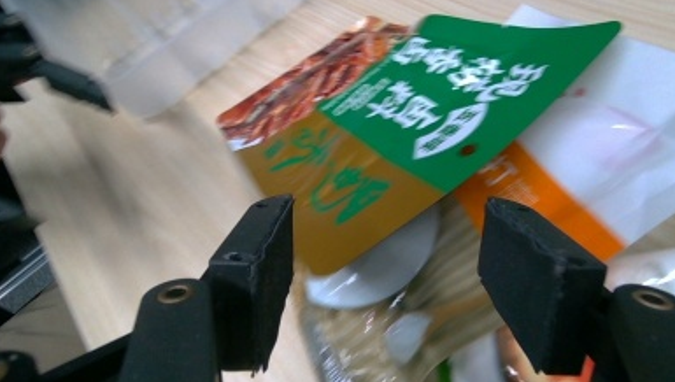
Input: The point at (619, 293) from the glossy green-and-gold snack pouch @ (400, 134), distance? Answer in cm. Answer in a sentence.
Output: It's about 13.5 cm.
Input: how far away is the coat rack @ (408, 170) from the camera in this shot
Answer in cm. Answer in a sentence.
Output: No coat rack in view, so I can't say.
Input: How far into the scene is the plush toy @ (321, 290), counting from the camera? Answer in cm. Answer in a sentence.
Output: I don't see a plush toy.
